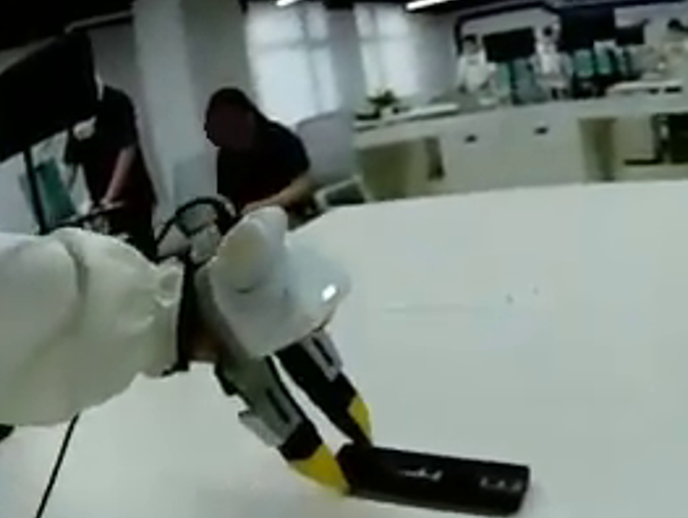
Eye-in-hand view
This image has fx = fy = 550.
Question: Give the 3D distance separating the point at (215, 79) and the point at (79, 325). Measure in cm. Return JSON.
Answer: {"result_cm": 385.6}

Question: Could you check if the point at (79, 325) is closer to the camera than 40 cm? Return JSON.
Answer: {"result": true}

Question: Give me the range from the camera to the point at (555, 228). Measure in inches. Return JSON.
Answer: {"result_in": 33.0}

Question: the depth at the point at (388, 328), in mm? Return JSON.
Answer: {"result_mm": 650}

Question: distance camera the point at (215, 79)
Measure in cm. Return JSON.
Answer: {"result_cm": 383.8}

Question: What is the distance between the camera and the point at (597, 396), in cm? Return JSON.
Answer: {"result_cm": 40.0}

